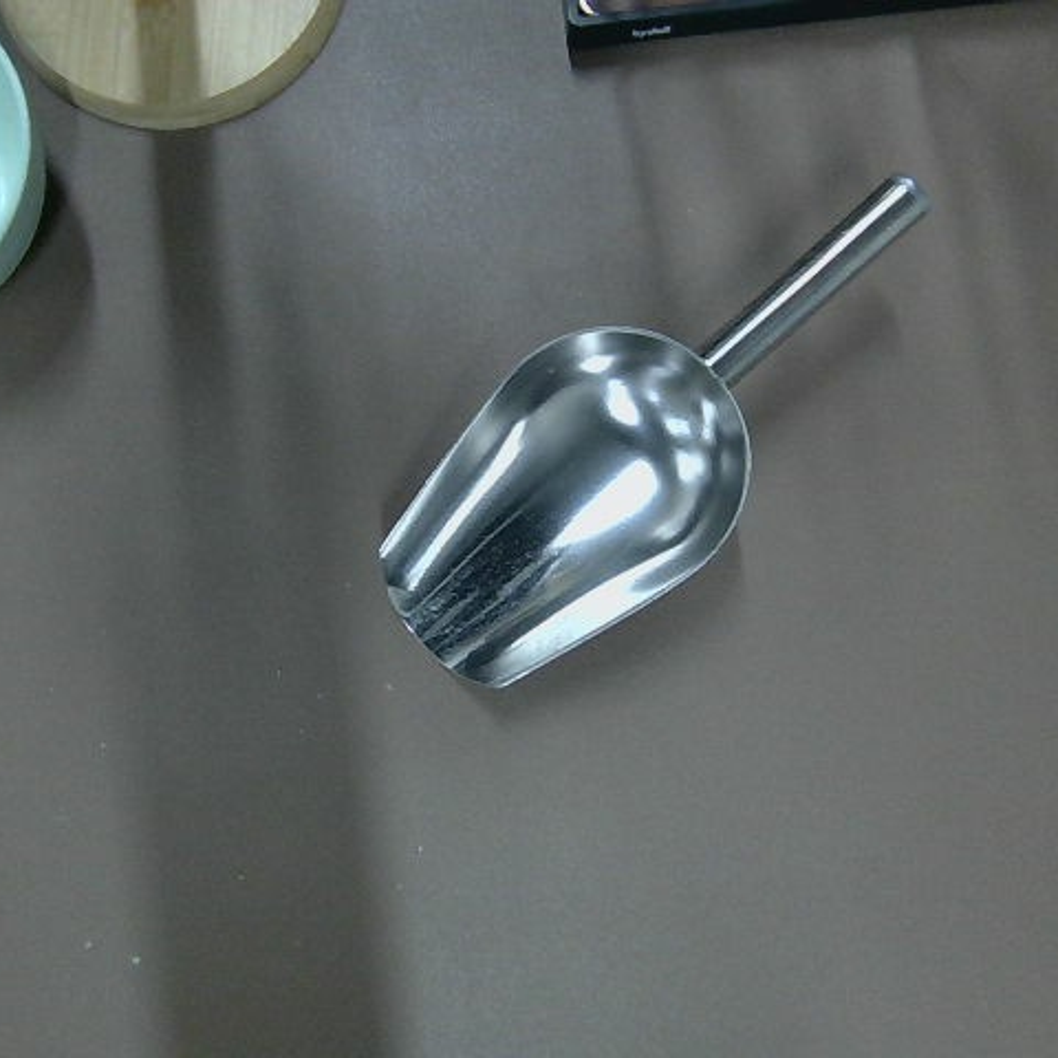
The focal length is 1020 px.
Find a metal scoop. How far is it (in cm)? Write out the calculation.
Location: (594, 483)
Opposite edges: (580, 334), (746, 483)
Apparent size = sqrt((746 - 580)^2 + (483 - 334)^2) = 223 px
Actual size: about 7.8 cm
Depth = focal length * actual size / apparent size = 1020 * 7.8 / 223 = 35.7 cm
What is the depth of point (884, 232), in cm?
34.9
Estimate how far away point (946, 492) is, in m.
0.394
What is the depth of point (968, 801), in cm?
38.3
